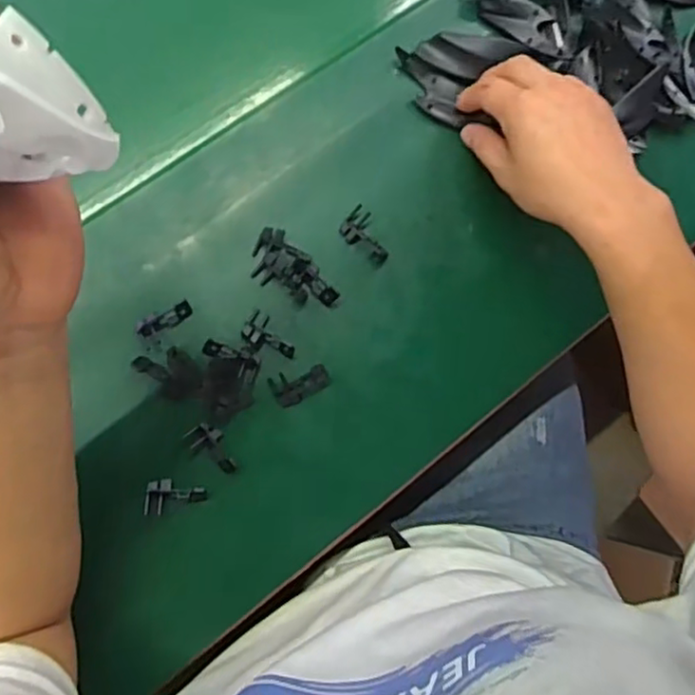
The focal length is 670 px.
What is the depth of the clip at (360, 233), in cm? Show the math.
Endpoints: (344, 219), (388, 256)
True size ≈ 4.6 cm
Size in the image = sqrt((388 - 344)^2 + (256 - 219)^2) = 57 px
Depth = focal length * true size / size in the image = 670 * 4.6 / 57 = 54.1 cm
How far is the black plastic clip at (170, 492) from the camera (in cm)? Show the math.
Endpoints: (143, 506), (207, 491)
True size ≈ 4.7 cm
Size in the image = sqrt((207 - 143)^2 + (506 - 491)^2) = 66 px
Depth = focal length * true size / size in the image = 670 * 4.7 / 66 = 47.7 cm
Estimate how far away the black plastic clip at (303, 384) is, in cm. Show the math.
Endpoints: (273, 396), (326, 369)
True size ≈ 4.5 cm
Size in the image = sqrt((326 - 273)^2 + (396 - 369)^2) = 59 px
Depth = focal length * true size / size in the image = 670 * 4.5 / 59 = 51.1 cm
